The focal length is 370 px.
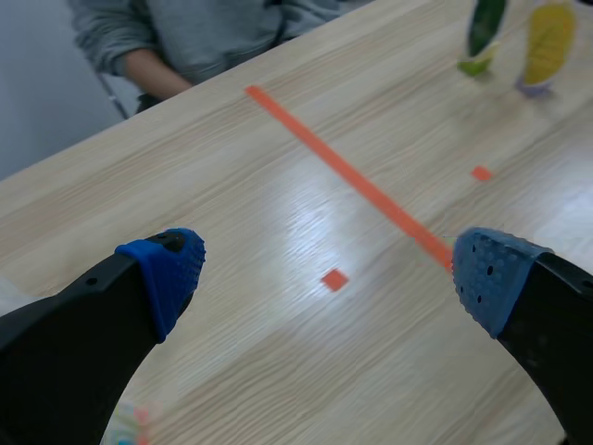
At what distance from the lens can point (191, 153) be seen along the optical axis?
1.553 feet

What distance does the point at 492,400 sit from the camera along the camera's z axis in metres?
0.291

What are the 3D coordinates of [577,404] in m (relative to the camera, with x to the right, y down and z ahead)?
(0.059, 0.037, 0.077)

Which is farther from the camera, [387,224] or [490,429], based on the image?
[387,224]

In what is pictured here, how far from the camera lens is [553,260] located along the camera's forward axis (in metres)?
0.083

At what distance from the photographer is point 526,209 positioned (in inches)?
15.08

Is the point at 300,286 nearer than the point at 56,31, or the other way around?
the point at 300,286

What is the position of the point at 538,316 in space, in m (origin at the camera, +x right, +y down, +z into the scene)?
(0.056, 0.020, 0.085)

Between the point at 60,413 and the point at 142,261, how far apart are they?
0.115ft

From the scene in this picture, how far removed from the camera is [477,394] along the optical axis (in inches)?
11.59

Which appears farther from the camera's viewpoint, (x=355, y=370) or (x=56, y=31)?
(x=56, y=31)

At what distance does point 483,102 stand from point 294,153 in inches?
10.26

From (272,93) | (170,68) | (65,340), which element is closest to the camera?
(65,340)

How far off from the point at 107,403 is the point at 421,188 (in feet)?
1.263

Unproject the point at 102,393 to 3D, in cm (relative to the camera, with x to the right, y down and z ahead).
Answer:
(-4.4, 3.6, 8.0)

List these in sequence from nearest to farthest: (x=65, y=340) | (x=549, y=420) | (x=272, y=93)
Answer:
(x=65, y=340) < (x=549, y=420) < (x=272, y=93)

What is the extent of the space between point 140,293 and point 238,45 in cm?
67.7

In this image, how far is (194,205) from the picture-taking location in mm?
426

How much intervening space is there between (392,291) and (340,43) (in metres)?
0.424

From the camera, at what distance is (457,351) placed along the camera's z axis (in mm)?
313

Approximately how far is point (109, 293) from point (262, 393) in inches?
10.27

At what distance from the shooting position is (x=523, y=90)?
1.580 ft

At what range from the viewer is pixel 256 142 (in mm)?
473
